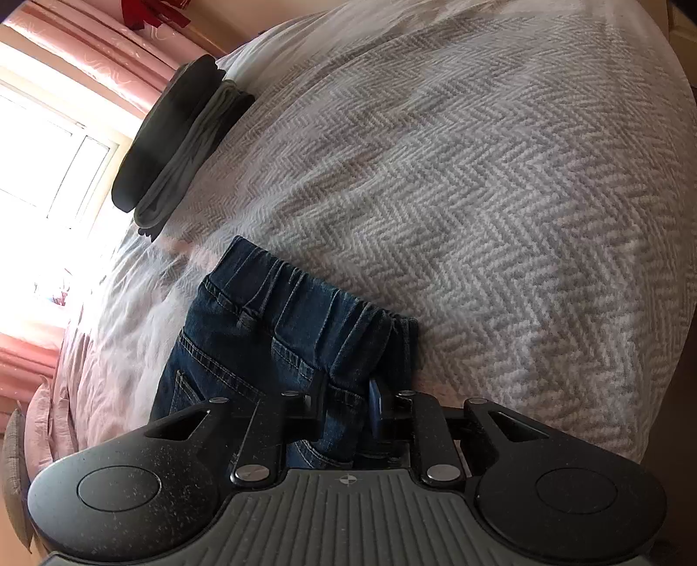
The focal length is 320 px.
| less depth (the grey herringbone blanket at (501, 196) vs the spot at (428, 29)) | The grey herringbone blanket at (501, 196). |
| the spot at (79, 423) distance to camera | 0.661 m. |
| the spot at (244, 113) compared to the spot at (365, 443), nearer | The spot at (365, 443). |
